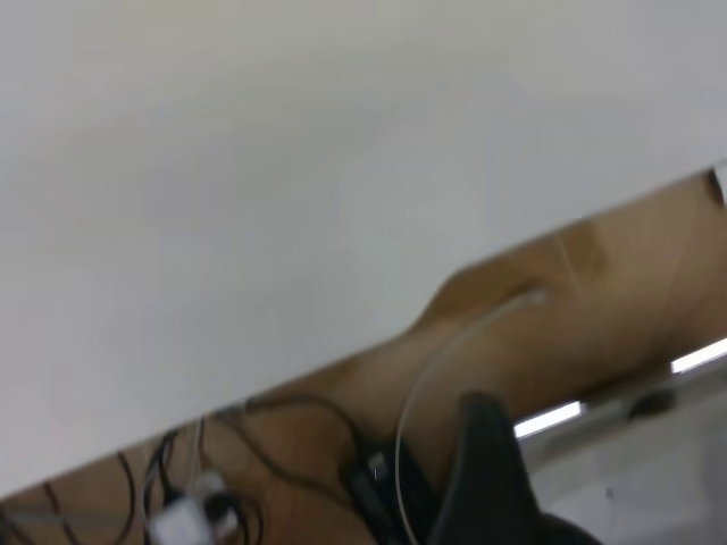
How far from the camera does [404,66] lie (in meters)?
0.439

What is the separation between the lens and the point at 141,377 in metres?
0.422

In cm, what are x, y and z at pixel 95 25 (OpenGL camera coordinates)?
(-17.1, 16.0, -43.8)

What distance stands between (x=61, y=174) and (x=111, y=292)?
3.13 inches

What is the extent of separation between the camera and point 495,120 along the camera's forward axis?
43.8 cm

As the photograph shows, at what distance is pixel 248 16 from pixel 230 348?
8.19 inches

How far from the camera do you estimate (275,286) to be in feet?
1.403

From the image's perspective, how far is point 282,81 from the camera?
1.436ft

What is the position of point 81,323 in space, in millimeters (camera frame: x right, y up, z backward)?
(-175, -26, -424)

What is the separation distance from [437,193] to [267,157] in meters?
0.109

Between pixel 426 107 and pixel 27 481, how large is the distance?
1.083ft

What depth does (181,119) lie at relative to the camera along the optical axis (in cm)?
43.5

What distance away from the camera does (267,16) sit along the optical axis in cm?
44.0

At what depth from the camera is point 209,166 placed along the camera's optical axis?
1.421ft

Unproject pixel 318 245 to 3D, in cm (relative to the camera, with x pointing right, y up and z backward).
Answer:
(-3.3, 2.2, -43.0)

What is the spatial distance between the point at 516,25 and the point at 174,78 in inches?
8.54

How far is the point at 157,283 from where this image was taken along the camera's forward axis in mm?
427

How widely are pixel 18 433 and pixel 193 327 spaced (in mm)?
119
